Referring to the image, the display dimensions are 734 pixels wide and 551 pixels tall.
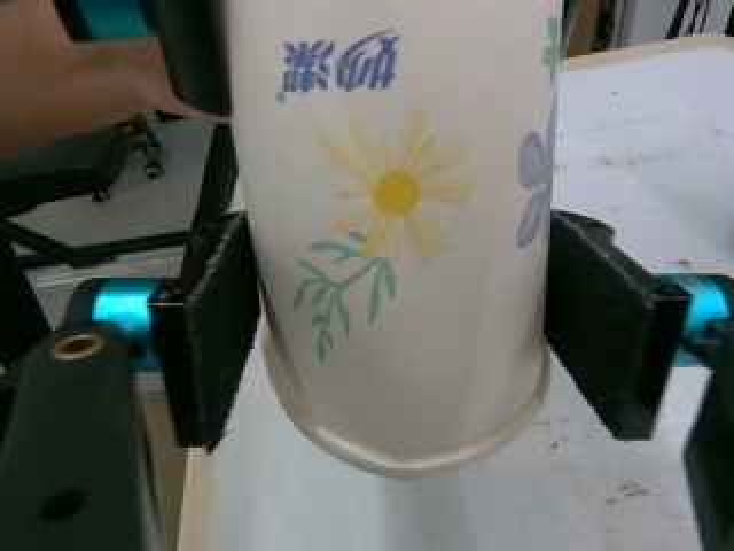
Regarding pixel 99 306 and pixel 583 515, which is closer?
pixel 99 306

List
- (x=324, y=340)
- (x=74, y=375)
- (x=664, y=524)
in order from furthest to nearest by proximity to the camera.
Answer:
(x=664, y=524) → (x=324, y=340) → (x=74, y=375)

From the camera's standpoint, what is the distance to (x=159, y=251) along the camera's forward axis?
4.790ft

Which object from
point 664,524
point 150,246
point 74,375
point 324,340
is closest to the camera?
point 74,375

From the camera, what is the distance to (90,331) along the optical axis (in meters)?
0.07

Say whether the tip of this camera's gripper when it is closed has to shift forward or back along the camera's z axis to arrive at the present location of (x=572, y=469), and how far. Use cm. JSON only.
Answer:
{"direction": "forward", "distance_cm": 8.3}

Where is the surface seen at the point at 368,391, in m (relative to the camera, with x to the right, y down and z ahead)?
(0.000, 0.022, 0.093)

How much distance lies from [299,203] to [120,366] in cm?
3.6

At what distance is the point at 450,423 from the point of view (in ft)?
0.31

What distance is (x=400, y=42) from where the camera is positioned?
6.9 cm

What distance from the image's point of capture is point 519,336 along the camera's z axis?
9.5 centimetres

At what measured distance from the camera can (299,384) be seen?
101 mm

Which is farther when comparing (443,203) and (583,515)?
(583,515)

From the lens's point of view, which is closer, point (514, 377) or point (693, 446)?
point (693, 446)

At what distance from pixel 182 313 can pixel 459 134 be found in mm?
49

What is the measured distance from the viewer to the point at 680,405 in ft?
0.69

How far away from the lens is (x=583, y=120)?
16.78 inches

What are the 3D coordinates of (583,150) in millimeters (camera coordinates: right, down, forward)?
(167, -97, 388)

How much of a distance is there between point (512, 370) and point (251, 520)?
147mm

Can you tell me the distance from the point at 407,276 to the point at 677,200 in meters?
0.31

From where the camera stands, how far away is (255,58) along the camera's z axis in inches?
3.00

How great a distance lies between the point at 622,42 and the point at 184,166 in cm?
177.9

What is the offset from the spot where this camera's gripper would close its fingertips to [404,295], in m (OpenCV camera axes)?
(0.000, -0.003, -0.028)

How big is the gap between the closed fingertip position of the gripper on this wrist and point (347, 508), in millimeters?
119

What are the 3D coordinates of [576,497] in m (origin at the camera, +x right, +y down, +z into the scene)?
(0.079, 0.083, 0.188)

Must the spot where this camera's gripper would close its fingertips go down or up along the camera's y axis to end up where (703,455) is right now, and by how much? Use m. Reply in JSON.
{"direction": "down", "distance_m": 0.020}

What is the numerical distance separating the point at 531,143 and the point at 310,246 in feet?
0.13
